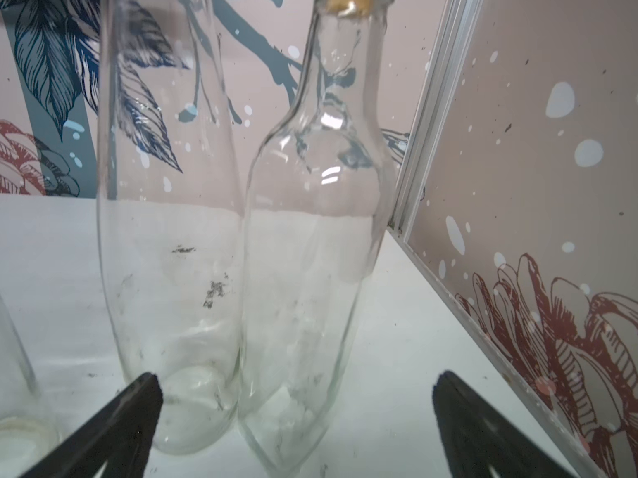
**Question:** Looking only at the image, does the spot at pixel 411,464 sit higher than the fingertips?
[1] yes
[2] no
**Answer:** [2]

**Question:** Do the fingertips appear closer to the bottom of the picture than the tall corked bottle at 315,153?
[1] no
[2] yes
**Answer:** [2]

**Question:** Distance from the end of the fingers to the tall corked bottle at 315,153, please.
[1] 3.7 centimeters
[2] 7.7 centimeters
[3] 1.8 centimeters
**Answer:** [2]

